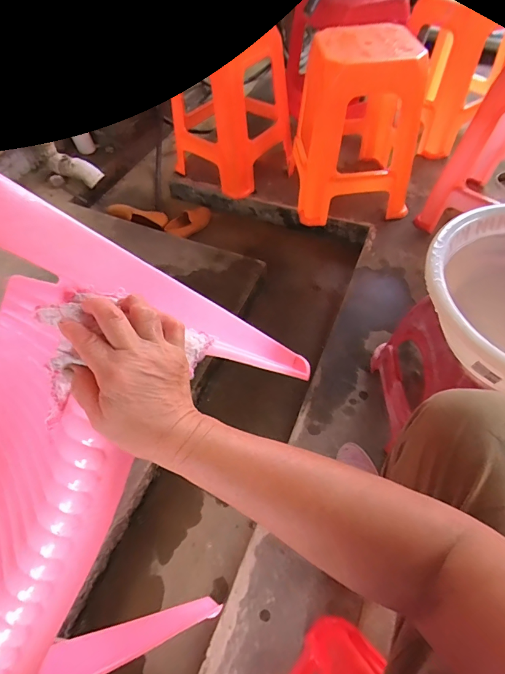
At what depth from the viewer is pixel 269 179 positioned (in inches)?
62.37

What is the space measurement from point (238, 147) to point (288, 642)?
1.455 m

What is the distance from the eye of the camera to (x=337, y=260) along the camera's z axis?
4.578 ft

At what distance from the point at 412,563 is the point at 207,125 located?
2.211m

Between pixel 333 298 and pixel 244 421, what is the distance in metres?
0.556

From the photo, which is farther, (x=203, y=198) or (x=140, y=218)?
(x=203, y=198)

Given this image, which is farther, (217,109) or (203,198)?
(203,198)

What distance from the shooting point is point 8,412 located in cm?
49.9

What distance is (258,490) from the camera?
0.980ft

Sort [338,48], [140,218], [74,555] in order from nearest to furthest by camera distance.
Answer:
[74,555], [338,48], [140,218]

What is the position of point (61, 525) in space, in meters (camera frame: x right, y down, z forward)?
(-0.172, 0.170, 0.336)

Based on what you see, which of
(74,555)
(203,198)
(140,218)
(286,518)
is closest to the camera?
(286,518)

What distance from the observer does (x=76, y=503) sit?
0.337 m

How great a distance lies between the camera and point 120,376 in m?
0.300

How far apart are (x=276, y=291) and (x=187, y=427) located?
1.135 m

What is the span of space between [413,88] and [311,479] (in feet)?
4.657

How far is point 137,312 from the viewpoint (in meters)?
0.336

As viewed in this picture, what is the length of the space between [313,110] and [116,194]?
0.945 metres

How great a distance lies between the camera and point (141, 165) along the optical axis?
70.24 inches

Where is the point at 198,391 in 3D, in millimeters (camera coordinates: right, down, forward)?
(-150, 150, 1032)

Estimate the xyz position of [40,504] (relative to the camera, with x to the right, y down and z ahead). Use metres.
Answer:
(-0.196, 0.155, 0.346)

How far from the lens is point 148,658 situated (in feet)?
2.531

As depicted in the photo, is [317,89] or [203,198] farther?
[203,198]
